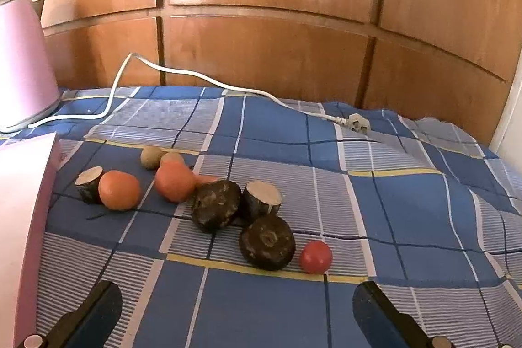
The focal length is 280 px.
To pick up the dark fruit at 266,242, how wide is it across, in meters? 0.040 m
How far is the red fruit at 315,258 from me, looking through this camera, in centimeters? About 19.2 cm from the camera.
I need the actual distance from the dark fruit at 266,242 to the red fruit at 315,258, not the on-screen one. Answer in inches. Estimated: 1.5 in.
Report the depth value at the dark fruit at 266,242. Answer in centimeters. The depth is 20.0 cm.
